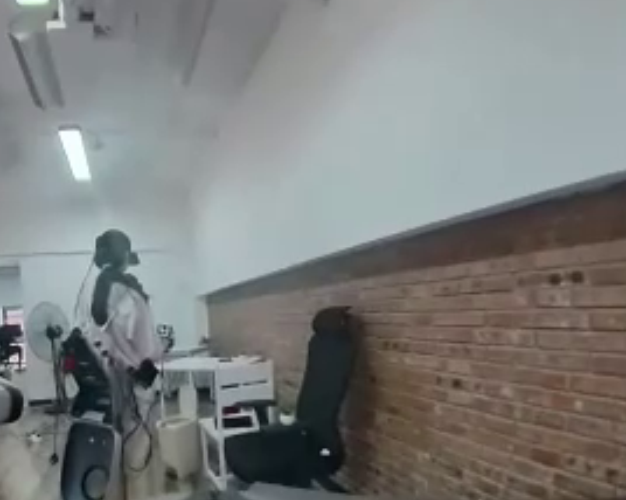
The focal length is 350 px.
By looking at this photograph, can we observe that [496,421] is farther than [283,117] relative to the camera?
No

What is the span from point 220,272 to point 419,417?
272.5cm

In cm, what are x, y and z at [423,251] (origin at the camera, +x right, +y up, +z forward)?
(45.8, 0.2, 149.3)

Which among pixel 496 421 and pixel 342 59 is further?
pixel 342 59

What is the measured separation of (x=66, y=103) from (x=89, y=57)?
659mm

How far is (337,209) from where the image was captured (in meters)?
1.812

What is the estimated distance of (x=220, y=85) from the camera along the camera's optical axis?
300.2cm

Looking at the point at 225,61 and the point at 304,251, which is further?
the point at 225,61

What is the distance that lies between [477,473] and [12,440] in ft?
12.346

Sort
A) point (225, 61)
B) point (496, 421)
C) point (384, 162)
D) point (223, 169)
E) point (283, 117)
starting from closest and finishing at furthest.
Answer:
point (496, 421) < point (384, 162) < point (283, 117) < point (225, 61) < point (223, 169)

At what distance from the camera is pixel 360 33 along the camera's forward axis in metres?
1.603

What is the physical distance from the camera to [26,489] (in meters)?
1.470

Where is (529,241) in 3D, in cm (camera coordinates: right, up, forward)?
(68.6, 4.5, 110.0)

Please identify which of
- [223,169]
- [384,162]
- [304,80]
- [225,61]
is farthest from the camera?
[223,169]

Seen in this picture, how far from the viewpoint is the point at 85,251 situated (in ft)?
12.934

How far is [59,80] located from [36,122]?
159.8 centimetres

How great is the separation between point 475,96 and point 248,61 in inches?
85.97

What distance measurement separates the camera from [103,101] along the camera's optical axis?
2823 millimetres

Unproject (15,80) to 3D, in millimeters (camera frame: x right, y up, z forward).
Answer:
(-2600, 1749, 2454)

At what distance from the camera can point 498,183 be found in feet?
3.486

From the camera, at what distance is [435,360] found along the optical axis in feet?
4.559

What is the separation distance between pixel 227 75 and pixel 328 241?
75.82 inches

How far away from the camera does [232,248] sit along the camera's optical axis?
331.4cm
